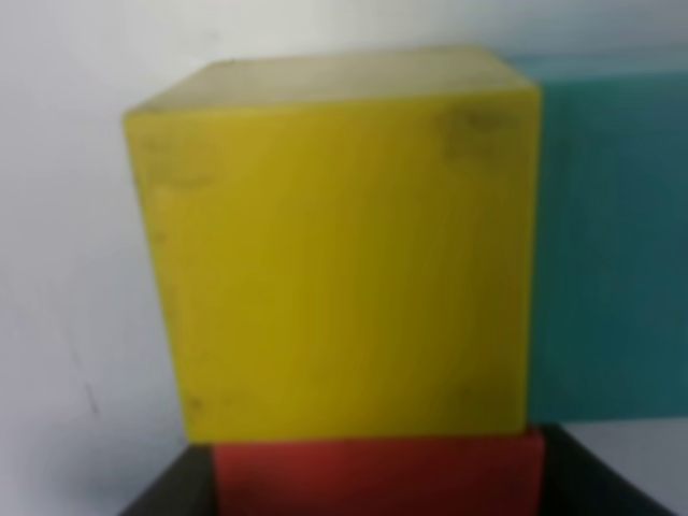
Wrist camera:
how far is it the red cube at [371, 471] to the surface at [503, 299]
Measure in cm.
3.2 centimeters.
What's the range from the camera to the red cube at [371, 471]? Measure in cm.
8.7 centimeters.
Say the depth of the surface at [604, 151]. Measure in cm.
6.9 centimeters.
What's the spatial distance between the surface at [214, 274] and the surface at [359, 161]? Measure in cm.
2.0 centimeters.
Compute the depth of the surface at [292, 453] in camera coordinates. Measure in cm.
8.5 centimeters.
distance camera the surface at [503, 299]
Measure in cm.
7.1 centimeters.
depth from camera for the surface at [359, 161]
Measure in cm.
6.5 centimeters.
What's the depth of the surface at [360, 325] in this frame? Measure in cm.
7.3 centimeters.
